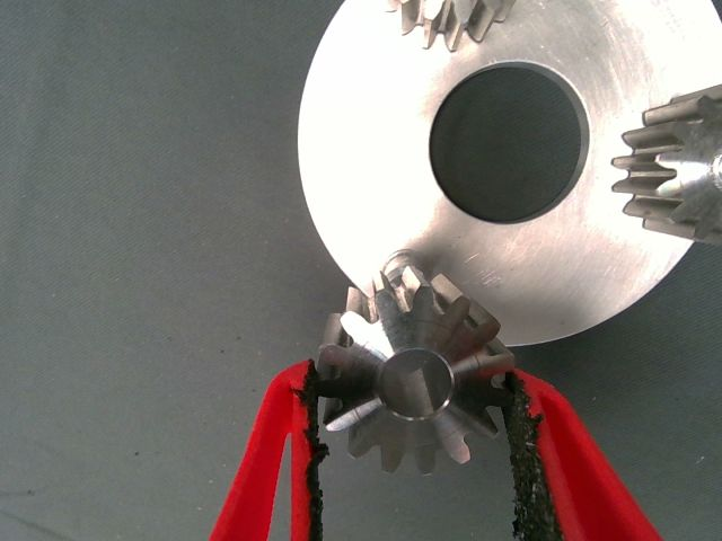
Operator: how far is pixel [692, 242] from pixel [671, 330] in real life
(in meters) Roughly is fine. Return JSON.
Robot: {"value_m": 0.03}
Operator: Length of the straight line joining pixel [106, 303] and pixel [455, 182] in meters? Roughly is fine. Return JSON.
Robot: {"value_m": 0.14}
Operator: What's the range from the camera to pixel [601, 339] in meters? Roughly is fine. Return JSON.
Robot: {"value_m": 0.16}
